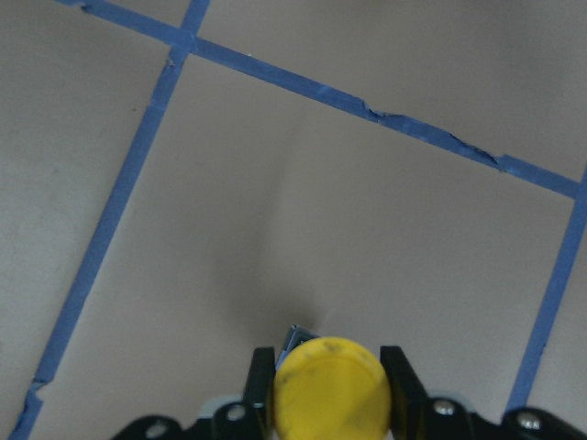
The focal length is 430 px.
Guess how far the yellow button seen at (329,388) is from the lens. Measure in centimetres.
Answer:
around 13.5 centimetres
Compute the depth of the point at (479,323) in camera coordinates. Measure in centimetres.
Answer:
around 23.4 centimetres
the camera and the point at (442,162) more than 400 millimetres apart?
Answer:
no
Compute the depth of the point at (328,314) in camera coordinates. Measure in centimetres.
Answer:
around 23.2 centimetres
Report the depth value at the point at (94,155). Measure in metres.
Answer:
around 0.230 metres
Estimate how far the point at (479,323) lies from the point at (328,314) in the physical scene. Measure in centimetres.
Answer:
around 8.3 centimetres
